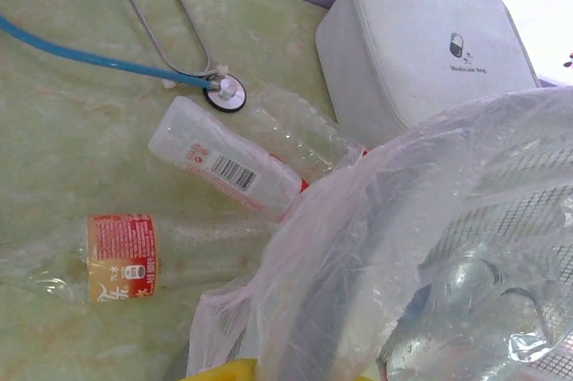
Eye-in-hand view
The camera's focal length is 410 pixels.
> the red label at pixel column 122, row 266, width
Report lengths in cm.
approximately 4.4 cm
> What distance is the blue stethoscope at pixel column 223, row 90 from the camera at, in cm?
approximately 41.6 cm
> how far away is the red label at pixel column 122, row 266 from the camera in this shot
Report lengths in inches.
approximately 11.0 in
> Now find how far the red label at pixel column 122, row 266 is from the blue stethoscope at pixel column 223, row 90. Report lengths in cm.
approximately 22.0 cm
